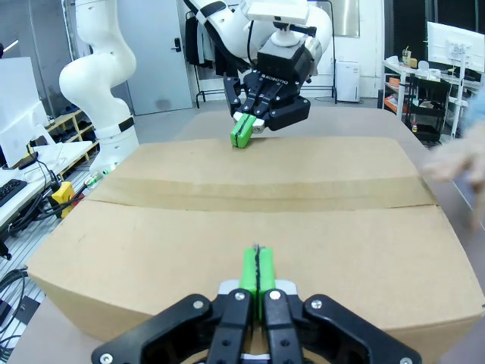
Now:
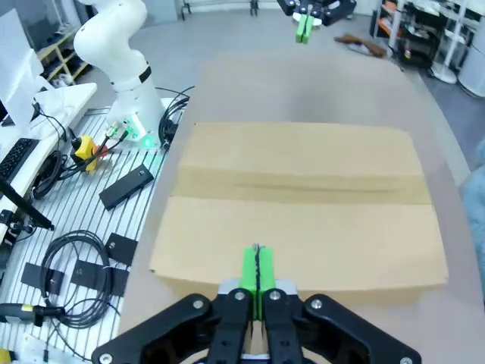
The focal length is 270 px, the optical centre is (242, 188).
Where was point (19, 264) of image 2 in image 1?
out of view
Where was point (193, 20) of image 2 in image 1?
[207, 107]
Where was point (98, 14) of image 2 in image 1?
[87, 56]
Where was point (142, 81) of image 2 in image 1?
[122, 130]
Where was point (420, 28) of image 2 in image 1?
[424, 99]
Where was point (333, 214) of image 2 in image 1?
[276, 219]
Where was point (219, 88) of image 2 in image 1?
[196, 137]
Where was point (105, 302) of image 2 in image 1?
hidden
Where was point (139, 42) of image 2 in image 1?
[154, 125]
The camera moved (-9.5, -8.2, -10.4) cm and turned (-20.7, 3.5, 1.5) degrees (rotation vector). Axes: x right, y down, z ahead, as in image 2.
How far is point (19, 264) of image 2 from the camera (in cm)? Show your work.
In image 1: out of view, so can't triangulate
Estimated depth ~ 54.8 cm
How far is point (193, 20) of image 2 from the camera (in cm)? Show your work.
In image 1: (207, 107)
Lens distortion: too large to triangulate
Estimated depth ~ 333.0 cm
